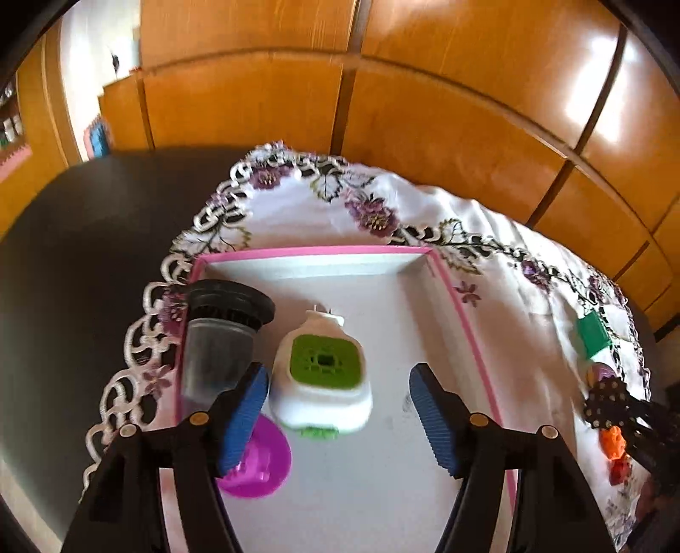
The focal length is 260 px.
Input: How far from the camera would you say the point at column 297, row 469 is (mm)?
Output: 130
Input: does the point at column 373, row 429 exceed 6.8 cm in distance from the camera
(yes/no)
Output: yes
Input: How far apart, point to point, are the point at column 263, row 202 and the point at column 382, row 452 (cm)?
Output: 25.5
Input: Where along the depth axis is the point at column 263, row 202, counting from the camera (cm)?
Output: 26.0
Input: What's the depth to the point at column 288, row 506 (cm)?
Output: 11.5
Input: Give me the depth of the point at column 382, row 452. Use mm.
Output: 142
